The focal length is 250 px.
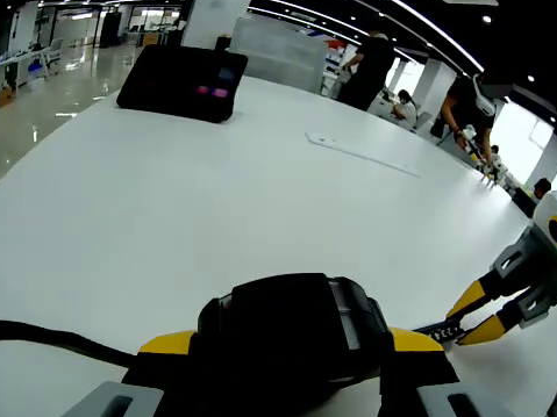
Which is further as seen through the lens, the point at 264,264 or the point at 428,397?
the point at 264,264

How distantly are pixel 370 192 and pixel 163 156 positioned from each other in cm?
30.9

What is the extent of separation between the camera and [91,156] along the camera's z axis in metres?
0.25

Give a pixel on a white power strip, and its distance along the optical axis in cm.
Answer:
(357, 151), 51.4 cm

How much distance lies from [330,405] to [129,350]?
13.3cm

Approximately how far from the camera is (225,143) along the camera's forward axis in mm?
362

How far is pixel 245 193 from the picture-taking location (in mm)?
276

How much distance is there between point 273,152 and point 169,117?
0.20 meters

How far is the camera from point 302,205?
0.29m

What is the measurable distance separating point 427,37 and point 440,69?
2.896ft

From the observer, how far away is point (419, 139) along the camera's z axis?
106.3 centimetres

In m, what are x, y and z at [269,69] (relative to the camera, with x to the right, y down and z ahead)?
(-0.053, -0.632, 0.989)

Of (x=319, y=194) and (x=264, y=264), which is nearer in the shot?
(x=264, y=264)

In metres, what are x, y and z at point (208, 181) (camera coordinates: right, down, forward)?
(-0.080, -0.031, 0.273)

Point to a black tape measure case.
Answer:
(291, 338)

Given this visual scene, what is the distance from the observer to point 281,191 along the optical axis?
0.987 ft

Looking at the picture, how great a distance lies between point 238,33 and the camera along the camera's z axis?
2.860 ft

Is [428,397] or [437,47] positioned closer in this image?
[428,397]

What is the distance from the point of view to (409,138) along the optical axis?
95.7 cm
